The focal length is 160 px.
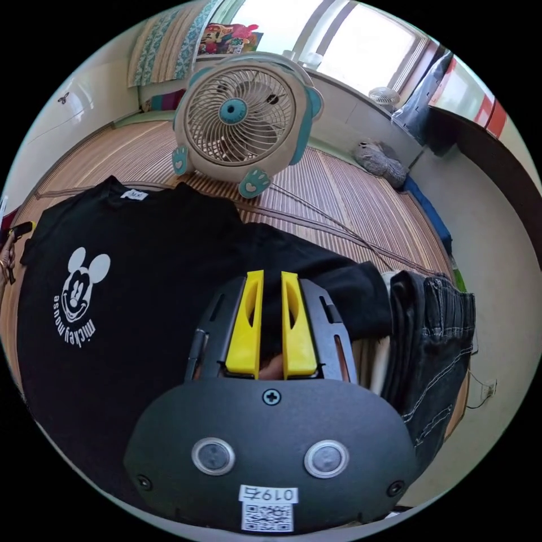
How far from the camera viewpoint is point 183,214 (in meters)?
0.248

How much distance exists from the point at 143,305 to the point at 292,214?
1.099 feet

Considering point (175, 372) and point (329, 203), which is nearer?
point (175, 372)

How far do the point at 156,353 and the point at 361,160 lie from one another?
1.339 meters

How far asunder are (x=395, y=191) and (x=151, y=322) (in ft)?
4.499

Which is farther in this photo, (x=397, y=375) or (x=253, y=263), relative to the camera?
(x=253, y=263)

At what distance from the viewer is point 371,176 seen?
30.14 inches

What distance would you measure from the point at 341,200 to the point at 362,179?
0.429 meters

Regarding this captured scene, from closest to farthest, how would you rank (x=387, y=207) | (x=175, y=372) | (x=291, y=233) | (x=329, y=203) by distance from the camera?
(x=175, y=372) < (x=291, y=233) < (x=329, y=203) < (x=387, y=207)

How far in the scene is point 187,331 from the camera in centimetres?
17.5

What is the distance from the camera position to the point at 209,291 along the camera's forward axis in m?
0.207

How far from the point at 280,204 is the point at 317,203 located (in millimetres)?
117

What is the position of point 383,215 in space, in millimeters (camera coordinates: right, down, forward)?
(450, -241, 523)

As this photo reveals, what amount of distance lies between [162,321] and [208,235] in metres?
0.150

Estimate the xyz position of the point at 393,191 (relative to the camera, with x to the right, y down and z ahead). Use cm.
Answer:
(77.5, -53.2, 75.3)

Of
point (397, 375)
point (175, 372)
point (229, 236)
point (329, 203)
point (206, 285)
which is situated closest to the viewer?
point (397, 375)

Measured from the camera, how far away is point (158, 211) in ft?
0.782

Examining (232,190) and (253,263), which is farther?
(232,190)

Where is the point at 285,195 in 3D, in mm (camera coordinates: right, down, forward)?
(35, -209, 383)

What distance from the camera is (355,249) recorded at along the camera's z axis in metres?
0.347

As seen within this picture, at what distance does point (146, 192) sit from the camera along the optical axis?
25.3 centimetres

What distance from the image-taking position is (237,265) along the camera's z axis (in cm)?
23.3

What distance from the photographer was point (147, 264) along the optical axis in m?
0.195
